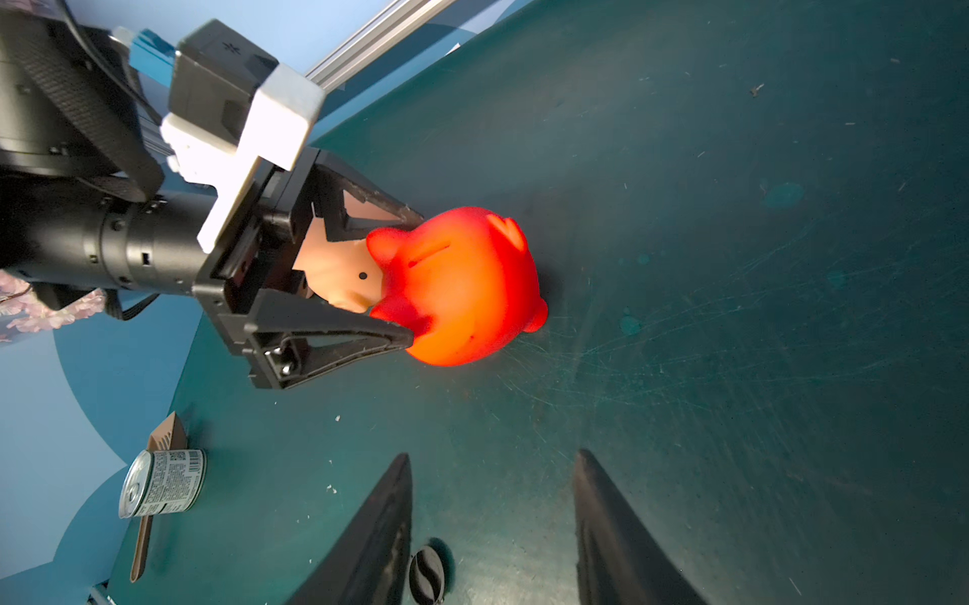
- the small dark round plug seen at (427, 573) separation from fingertips: 221 millimeters
